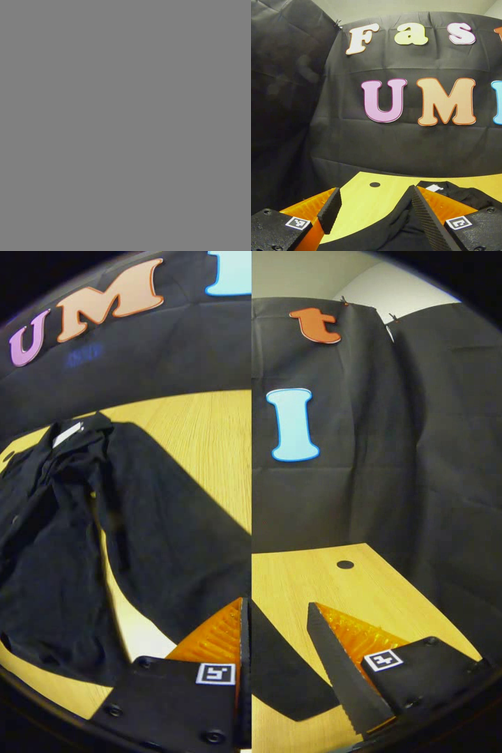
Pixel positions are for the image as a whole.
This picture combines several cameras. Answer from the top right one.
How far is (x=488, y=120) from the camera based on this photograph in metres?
0.603

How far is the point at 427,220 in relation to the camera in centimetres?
8.0

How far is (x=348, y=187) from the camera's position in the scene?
0.563 metres

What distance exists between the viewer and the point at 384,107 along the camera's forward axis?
0.833m

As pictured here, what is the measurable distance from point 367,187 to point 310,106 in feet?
2.270

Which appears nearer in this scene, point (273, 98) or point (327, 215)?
point (327, 215)

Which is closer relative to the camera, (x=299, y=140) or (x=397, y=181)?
(x=397, y=181)

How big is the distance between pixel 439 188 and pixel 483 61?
807 millimetres

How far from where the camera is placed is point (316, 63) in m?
0.881

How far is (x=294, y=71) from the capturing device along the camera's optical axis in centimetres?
70.6

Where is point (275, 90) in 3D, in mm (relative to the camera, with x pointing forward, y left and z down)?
(600, 533, -207)

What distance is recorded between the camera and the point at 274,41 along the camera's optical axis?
1.613ft

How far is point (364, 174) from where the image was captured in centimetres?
71.2

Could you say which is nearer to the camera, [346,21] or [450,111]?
[450,111]

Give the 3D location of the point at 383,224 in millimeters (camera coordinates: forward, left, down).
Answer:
(322, -20, 329)

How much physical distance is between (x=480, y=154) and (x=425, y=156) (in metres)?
0.326

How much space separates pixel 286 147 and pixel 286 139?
5.6 cm
